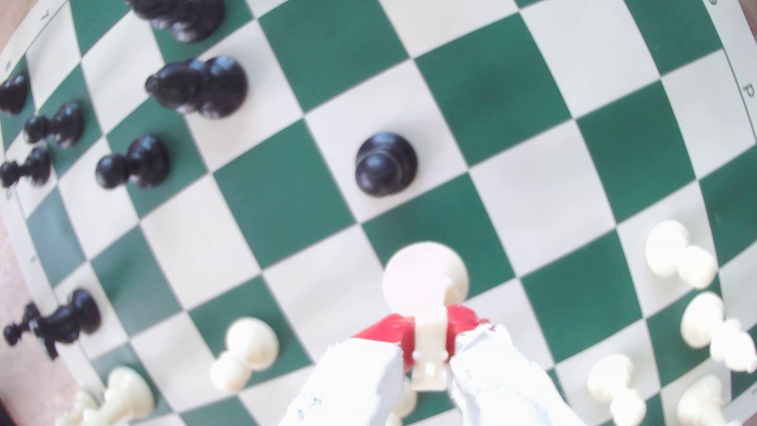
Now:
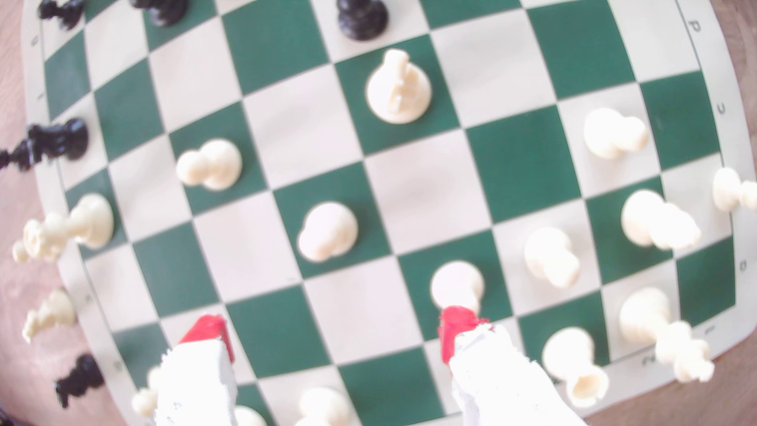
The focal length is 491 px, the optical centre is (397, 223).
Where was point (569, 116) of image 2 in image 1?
[630, 237]
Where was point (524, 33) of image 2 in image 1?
[576, 152]
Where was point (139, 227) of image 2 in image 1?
[184, 398]
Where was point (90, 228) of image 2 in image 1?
[130, 408]
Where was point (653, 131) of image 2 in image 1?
[712, 229]
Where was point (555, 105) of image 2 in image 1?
[615, 230]
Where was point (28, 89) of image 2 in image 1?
[17, 249]
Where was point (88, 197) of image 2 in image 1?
[117, 371]
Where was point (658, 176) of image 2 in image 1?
[716, 276]
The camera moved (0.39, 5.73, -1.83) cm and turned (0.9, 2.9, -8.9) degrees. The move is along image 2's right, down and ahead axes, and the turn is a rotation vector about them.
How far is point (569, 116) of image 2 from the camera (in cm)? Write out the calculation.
In image 1: (630, 237)
Lens distortion: too large to triangulate
Estimated depth: about 16.4 cm
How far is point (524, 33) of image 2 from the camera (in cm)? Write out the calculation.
In image 1: (576, 152)
Lens distortion: too large to triangulate
Estimated depth: about 15.9 cm
